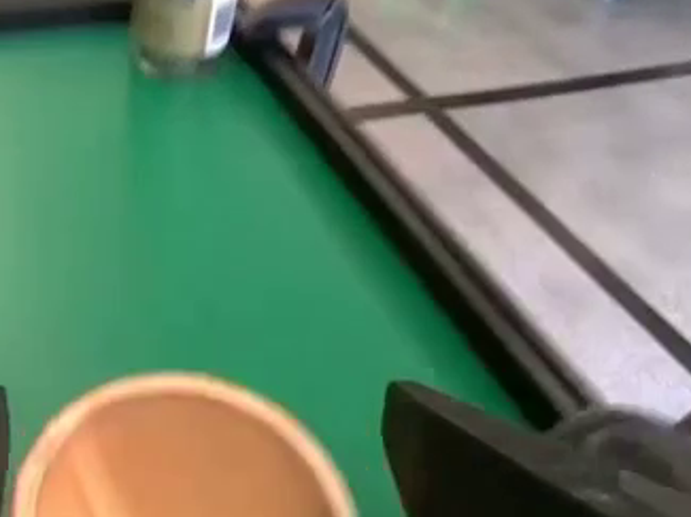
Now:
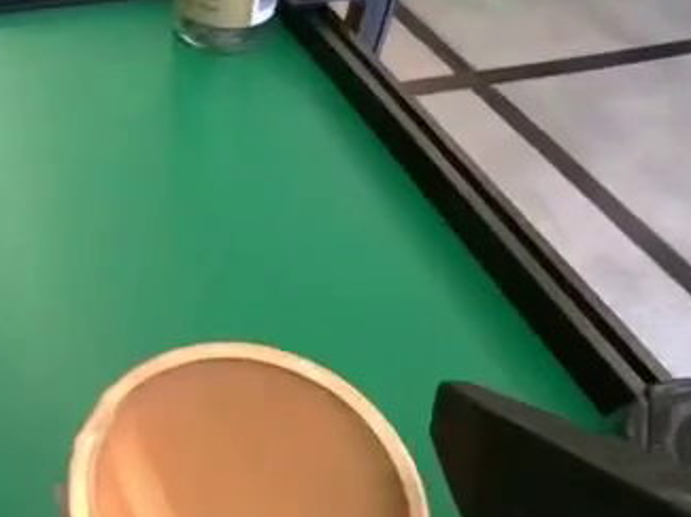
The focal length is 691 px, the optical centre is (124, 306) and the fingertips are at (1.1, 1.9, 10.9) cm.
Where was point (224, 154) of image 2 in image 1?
[179, 180]
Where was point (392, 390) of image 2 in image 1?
[337, 414]
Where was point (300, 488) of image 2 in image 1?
out of view
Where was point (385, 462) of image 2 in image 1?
[318, 492]
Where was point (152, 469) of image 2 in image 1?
[91, 501]
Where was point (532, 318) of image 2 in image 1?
[467, 342]
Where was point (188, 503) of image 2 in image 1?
out of view
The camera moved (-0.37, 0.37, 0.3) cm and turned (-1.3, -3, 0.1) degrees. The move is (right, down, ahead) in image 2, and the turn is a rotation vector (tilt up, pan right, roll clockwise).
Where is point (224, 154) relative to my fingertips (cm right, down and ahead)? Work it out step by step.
Same point in image 1: (179, 180)
Lens distortion: small
Corrected for the turn = (179, 180) rotated by (1.3, 3, -0.1) degrees = (216, 163)
Disparity in y = 163 - 154 = 9 px, too small to triangulate
Depth by eye ≈ 34.7 cm
Right of the camera = (x - centre x) · depth / focal length = (224 - 124) · 34.7 / 691 = 5.0 cm
Down from the camera = (y - centre y) · depth / focal length = (154 - 306) · 34.7 / 691 = -7.6 cm
From the fingertips = (right, down, depth) - fingertips = (5.0, -7.6, 34.7) - (1.1, 1.9, 10.9) = (3.9, -9.5, 23.8) cm
Between the fingers? no
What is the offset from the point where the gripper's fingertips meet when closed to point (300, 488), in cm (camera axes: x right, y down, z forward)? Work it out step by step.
Same point in image 1: out of view, so can't triangulate
Depth by eye ≈ 11.9 cm
Right of the camera = (x - centre x) · depth / focal length = (300 - 124) · 11.9 / 691 = 3.0 cm
Down from the camera = (y - centre y) · depth / focal length = (488 - 306) · 11.9 / 691 = 3.1 cm
From the fingertips = (right, down, depth) - fingertips = (3.0, 3.1, 11.9) - (1.1, 1.9, 10.9) = (1.9, 1.2, 1.0) cm
Between the fingers? maybe
